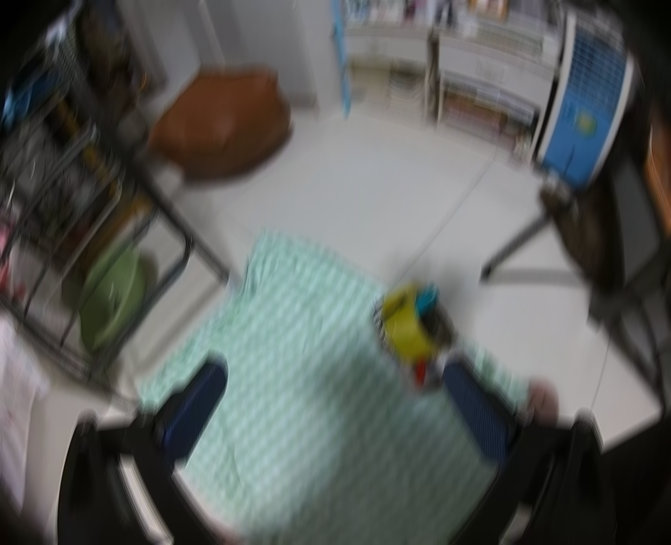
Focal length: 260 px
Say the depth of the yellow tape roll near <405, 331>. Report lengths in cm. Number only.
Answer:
38.0
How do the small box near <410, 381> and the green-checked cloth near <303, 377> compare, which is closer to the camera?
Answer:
small box
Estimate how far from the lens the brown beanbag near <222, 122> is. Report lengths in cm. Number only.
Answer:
67.5
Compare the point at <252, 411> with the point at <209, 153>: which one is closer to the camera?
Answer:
point at <252, 411>
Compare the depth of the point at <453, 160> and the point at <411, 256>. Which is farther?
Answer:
point at <453, 160>
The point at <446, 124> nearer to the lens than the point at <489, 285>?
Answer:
nope
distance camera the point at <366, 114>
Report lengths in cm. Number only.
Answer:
112.6
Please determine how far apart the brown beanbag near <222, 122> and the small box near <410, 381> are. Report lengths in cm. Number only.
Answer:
90.1
